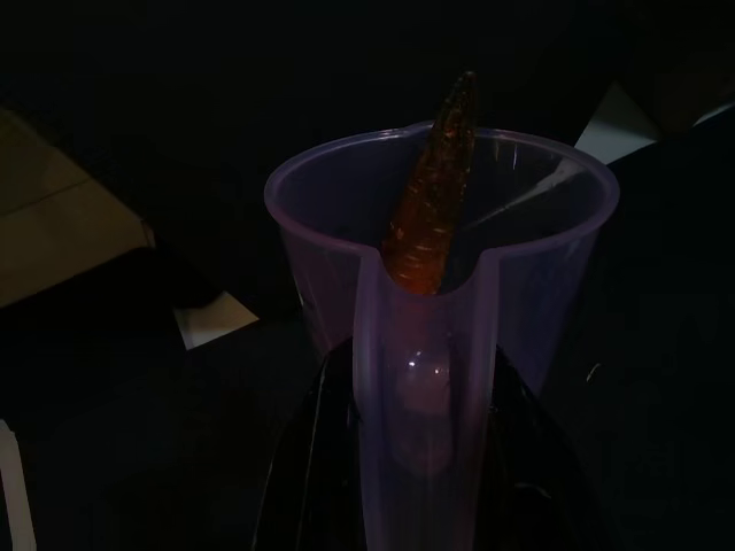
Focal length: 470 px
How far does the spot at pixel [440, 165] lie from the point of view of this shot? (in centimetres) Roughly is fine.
It's 12 centimetres away.
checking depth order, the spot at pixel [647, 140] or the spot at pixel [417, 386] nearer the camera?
It looks like the spot at pixel [417, 386] is nearer.
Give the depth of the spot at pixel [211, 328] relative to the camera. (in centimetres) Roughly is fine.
The spot at pixel [211, 328] sits about 68 centimetres away.
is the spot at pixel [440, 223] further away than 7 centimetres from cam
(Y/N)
Y
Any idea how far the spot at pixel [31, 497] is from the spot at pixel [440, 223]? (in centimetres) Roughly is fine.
It comes to 76 centimetres.
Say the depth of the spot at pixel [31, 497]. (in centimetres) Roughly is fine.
It's 63 centimetres away.
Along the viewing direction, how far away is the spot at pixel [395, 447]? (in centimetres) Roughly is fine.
The spot at pixel [395, 447] sits about 9 centimetres away.
